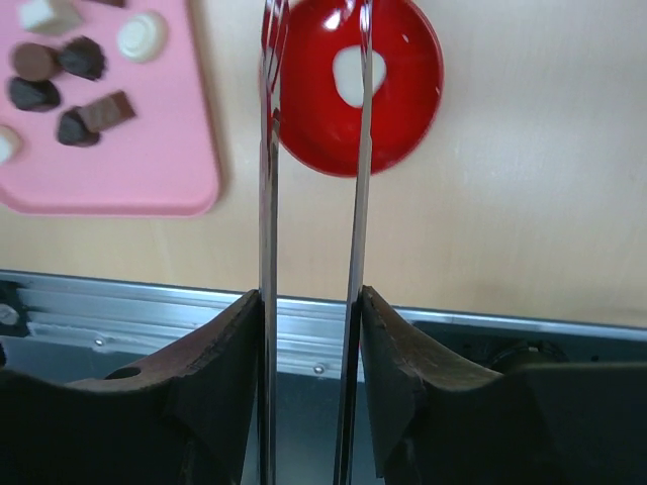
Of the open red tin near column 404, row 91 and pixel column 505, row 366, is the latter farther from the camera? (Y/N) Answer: Y
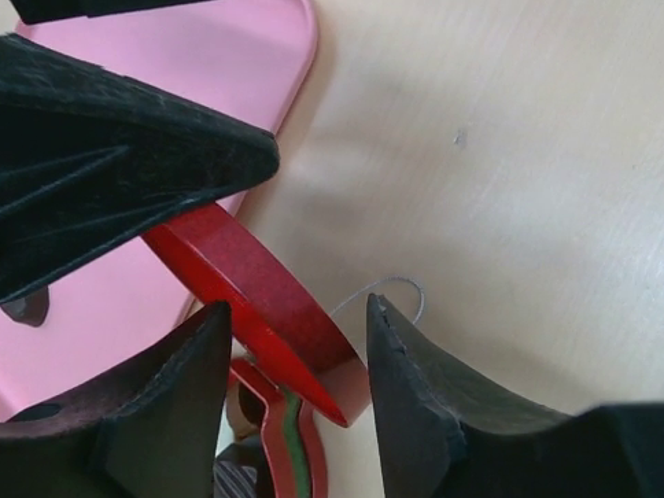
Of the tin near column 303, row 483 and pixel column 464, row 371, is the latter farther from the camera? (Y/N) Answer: N
